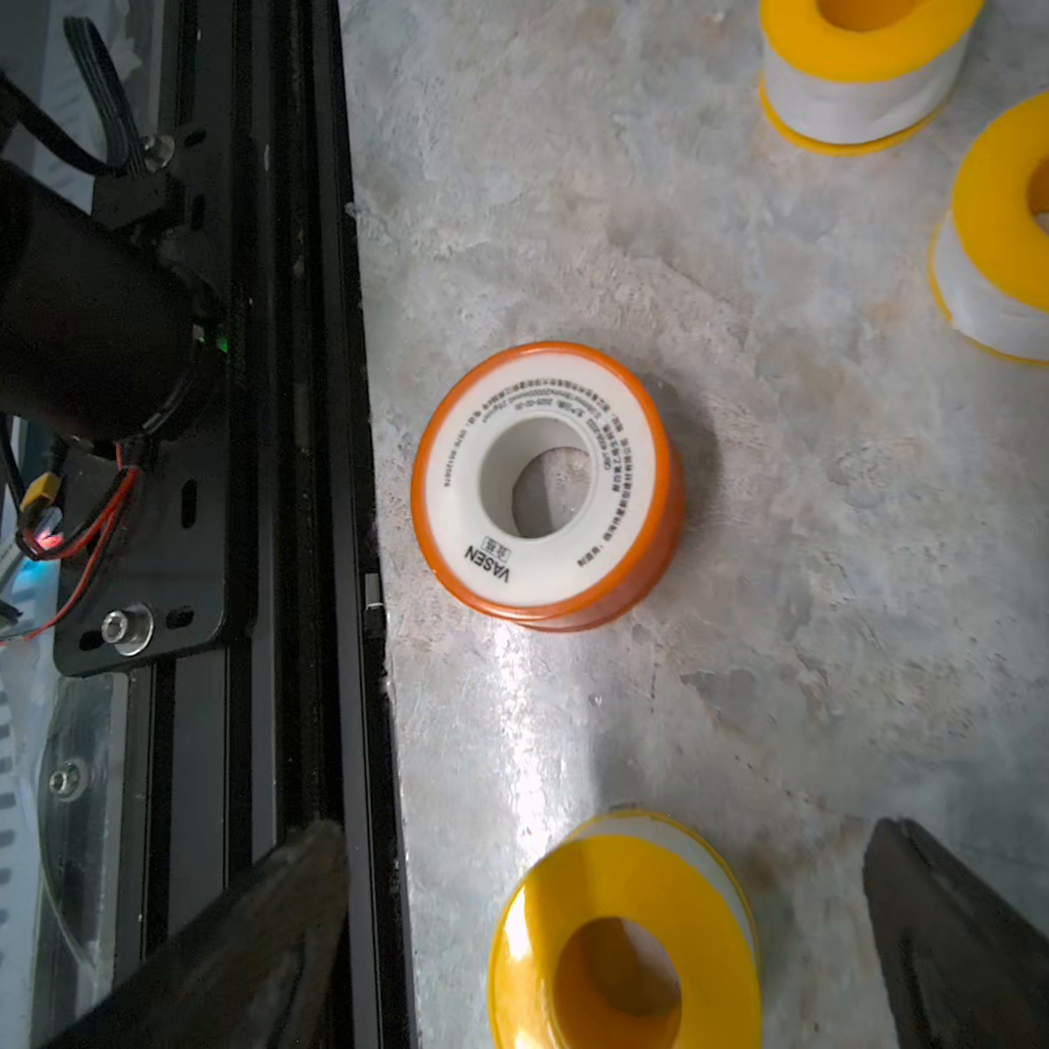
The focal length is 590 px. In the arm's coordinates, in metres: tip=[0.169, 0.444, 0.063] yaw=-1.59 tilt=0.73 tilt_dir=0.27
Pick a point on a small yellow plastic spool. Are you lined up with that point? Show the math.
Small yellow plastic spool: pixel (623, 953)
Where the gripper would land if lowered straight down: (655, 784)
Offset right in the picture ≈ -0.006 m
Offset up in the picture ≈ -0.033 m
Picture right, in the arm's axes = (cos(yaw), sin(yaw)) = (cos(-1.59), sin(-1.59)) = (-0.019, -1.000)
Picture up, in the arm's axes = (-sin(yaw), cos(yaw)) = (1.000, -0.019)
Move = offset right × picture right + offset up × picture up = -0.006 × (-0.019, -1.000) + (-0.033) × (1.000, -0.019) = (-0.033, 0.007) m
New position = tip + move = (0.169, 0.444) + (-0.033, 0.007) = (0.136, 0.451) m
Distance to move = √((-0.033)² + 0.007²) = 0.034 m
Lined up (within 0.02 m)? 0.034 ≥ 0.02, so no
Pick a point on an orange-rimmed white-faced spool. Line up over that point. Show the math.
Orange-rimmed white-faced spool: pixel (545, 485)
Where the gripper would land if lowered straight down: (655, 784)
Offset right in the picture ≈ -0.032 m
Offset up in the picture ≈ 0.077 m
Picture right, in the arm's axes = (cos(yaw), sin(yaw)) = (cos(-1.59), sin(-1.59)) = (-0.019, -1.000)
Picture up, in the arm's axes = (-sin(yaw), cos(yaw)) = (1.000, -0.019)
Move = offset right × picture right + offset up × picture up = -0.032 × (-0.019, -1.000) + 0.077 × (1.000, -0.019) = (0.078, 0.031) m
New position = tip + move = (0.169, 0.444) + (0.078, 0.031) = (0.247, 0.475) m
Distance to move = √(0.078² + 0.031²) = 0.084 m
Lined up to begin with (within 0.02 m)? 0.084 ≥ 0.02, so no
